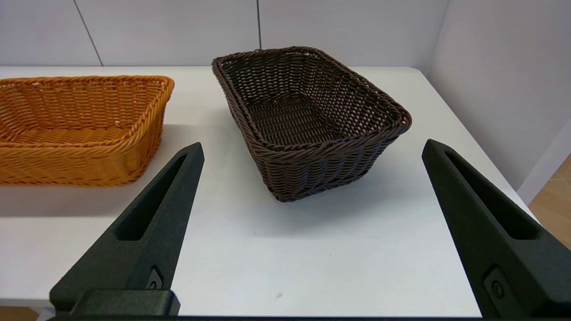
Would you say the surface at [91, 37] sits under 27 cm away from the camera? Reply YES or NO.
NO
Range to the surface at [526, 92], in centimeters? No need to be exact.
40 cm
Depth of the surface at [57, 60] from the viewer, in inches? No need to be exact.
28 in
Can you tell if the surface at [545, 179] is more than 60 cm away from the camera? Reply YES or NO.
NO
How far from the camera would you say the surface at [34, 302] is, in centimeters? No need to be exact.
26 cm
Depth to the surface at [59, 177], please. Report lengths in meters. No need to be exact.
0.37 m
